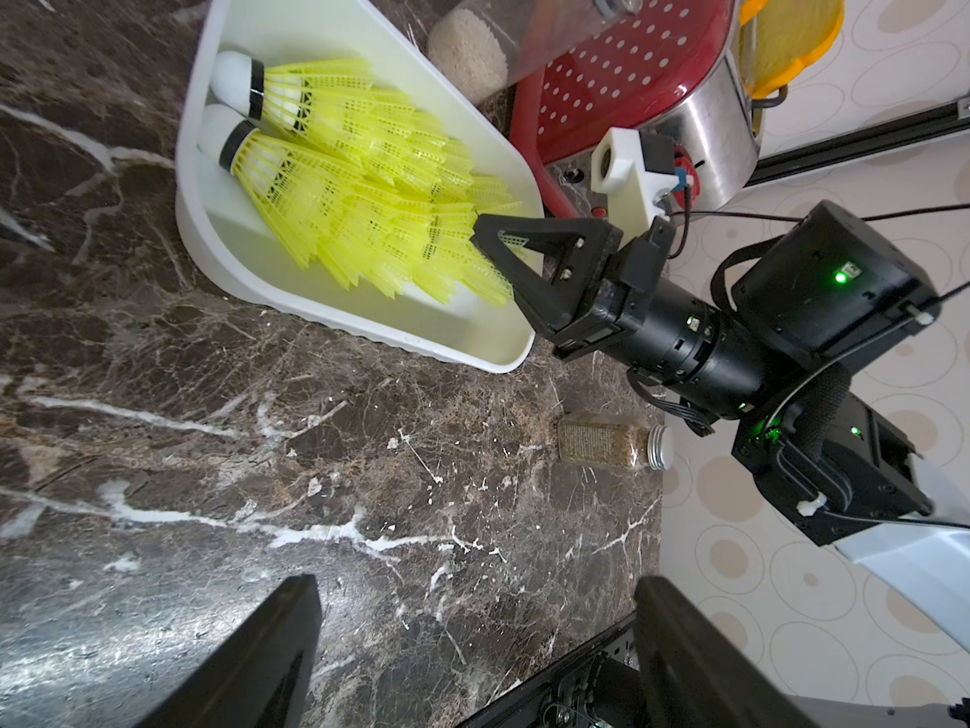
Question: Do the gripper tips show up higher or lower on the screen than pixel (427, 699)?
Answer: higher

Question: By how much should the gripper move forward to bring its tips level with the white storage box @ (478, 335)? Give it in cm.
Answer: around 26.5 cm

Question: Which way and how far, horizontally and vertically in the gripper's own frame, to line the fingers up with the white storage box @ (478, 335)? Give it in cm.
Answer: 0.4 cm right / 5.2 cm down

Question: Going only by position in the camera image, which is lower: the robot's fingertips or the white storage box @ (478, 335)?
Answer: the robot's fingertips

